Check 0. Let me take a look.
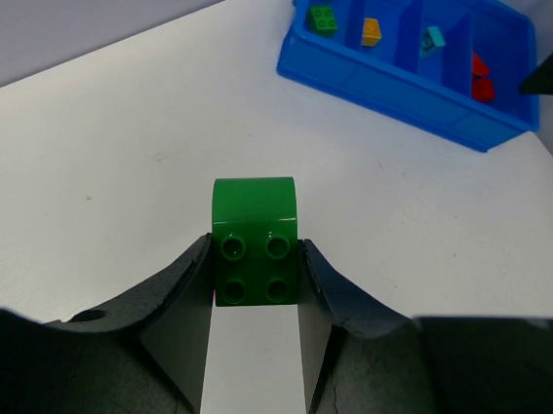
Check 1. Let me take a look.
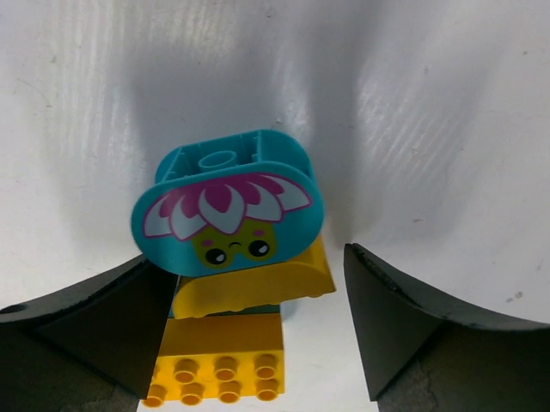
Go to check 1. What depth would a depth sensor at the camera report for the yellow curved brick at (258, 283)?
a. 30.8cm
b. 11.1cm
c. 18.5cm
b
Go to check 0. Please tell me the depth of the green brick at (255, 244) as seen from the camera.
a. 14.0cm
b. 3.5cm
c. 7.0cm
a
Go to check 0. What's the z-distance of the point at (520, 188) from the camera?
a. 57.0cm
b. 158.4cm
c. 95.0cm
a
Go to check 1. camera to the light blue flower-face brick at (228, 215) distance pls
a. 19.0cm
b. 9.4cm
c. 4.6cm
b
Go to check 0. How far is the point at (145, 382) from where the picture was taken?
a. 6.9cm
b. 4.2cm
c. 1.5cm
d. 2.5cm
a
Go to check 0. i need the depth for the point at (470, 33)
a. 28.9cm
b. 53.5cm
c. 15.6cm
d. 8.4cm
b
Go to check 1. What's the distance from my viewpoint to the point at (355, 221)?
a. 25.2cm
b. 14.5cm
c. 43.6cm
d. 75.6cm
b
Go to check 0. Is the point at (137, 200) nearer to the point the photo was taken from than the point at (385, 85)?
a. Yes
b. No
a
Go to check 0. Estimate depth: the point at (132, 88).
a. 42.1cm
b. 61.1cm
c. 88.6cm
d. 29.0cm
a
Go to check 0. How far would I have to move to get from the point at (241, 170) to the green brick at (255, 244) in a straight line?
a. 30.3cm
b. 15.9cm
a
